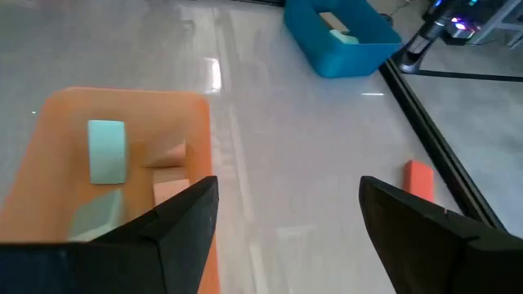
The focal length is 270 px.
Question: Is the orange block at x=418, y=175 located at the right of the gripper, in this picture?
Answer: yes

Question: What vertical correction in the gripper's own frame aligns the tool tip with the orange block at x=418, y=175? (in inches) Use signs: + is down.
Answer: 3.4

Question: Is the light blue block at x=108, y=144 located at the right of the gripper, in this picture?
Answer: no

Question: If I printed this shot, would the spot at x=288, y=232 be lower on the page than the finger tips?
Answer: yes

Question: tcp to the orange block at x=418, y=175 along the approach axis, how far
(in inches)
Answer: 7.6

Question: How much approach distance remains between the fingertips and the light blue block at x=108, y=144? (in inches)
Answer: 5.0

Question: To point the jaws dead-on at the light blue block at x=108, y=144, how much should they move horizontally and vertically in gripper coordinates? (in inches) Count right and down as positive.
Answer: -5.8, 1.0

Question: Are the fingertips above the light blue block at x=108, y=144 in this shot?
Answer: no

